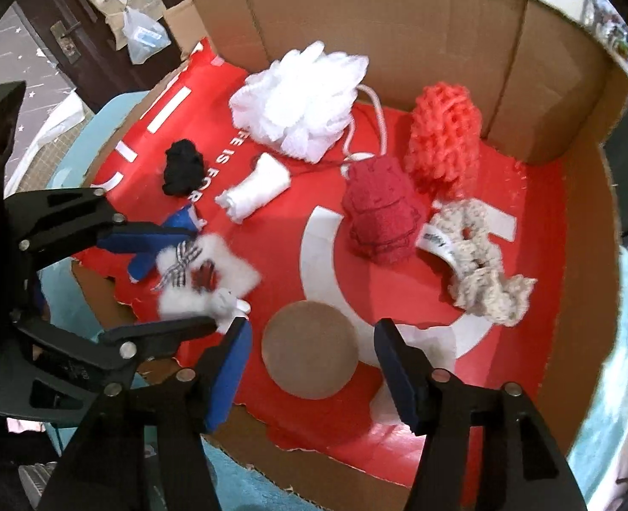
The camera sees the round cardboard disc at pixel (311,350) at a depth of 135 mm.
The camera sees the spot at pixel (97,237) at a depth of 107 mm.
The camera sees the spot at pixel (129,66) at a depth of 760 mm.
